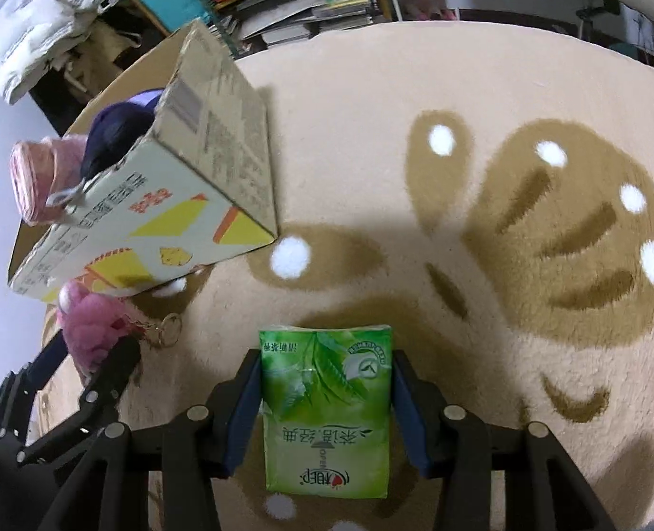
What is the distance between the camera and the bear located at <88, 326>?
(A) 12.3 centimeters
(B) 3.9 centimeters
(C) 21.9 centimeters
(D) 6.9 centimeters
Answer:
A
camera distance: the green tissue pack located at <327, 408> less than the box located at <212, 155>?
(A) Yes
(B) No
Answer:
A
If you measured straight from the green tissue pack located at <327, 408> to the box located at <212, 155> with a ruler, what would you get?
(A) 1.8 centimeters
(B) 12.4 centimeters
(C) 6.5 centimeters
(D) 3.4 centimeters
Answer:
B
